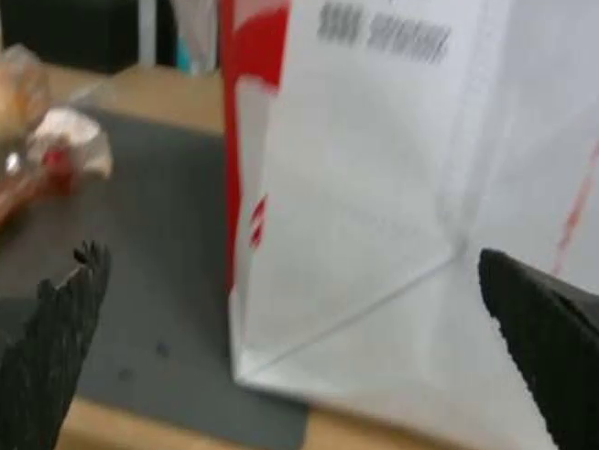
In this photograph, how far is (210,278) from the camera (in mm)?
359

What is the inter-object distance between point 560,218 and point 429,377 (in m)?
0.087

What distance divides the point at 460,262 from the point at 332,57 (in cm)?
9.7

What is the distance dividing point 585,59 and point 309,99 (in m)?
0.117

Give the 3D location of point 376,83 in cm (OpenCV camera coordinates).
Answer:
(3.6, -5.0, 21.9)

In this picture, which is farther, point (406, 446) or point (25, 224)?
point (25, 224)

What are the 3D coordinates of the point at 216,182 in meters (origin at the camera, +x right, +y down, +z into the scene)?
(-0.093, -0.034, 0.492)

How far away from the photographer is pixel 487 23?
20.3 cm

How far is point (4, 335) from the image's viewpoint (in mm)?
85

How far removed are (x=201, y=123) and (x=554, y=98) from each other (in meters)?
0.496

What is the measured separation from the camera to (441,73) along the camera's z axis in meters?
0.211

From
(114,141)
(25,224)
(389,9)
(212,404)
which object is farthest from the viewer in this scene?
(114,141)

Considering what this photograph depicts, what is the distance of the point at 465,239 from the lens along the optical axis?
0.220m

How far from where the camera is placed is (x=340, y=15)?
21.7 cm

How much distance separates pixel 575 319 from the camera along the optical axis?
9.4cm

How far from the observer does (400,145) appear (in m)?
0.220

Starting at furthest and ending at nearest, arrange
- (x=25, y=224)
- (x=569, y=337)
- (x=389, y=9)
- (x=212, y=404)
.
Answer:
1. (x=25, y=224)
2. (x=212, y=404)
3. (x=389, y=9)
4. (x=569, y=337)

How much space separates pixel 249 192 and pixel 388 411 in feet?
0.400

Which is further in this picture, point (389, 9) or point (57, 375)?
point (389, 9)

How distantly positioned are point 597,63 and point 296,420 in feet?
0.657

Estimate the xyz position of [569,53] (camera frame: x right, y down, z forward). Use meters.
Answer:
(0.110, -0.052, 0.197)

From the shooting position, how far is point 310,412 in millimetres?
277
